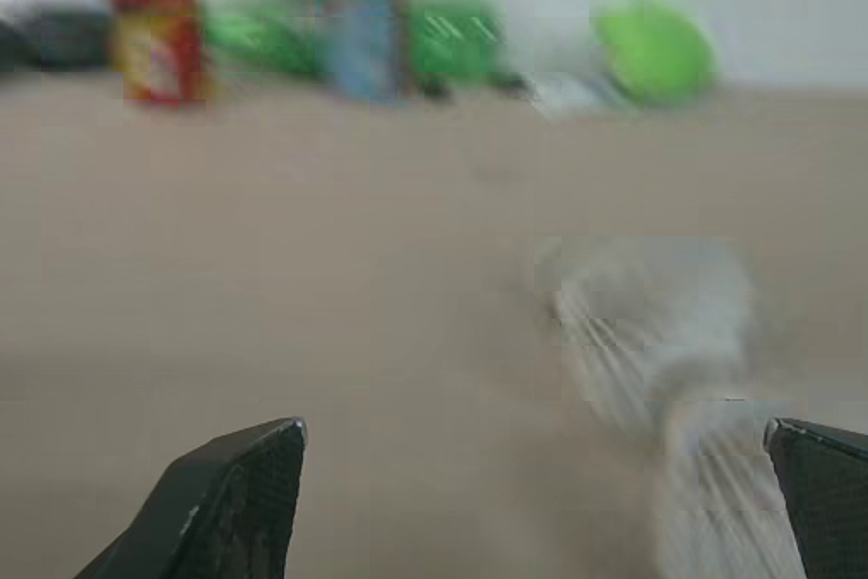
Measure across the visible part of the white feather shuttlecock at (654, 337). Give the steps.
Physical span: about 5.8 cm
Opposite edges: (564, 337), (747, 337)
Apparent span = 747 - 564 = 183 px
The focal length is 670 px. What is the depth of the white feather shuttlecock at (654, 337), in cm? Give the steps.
Distance = focal length * physical span / apparent span = 670 * 5.8 / 183 = 21.2 cm
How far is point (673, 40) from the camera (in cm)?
54.2
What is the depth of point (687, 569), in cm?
15.6
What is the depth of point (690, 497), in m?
0.166
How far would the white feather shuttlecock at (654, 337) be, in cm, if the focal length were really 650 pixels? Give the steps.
Distance = focal length * physical span / apparent span = 650 * 5.8 / 183 = 20.6 cm
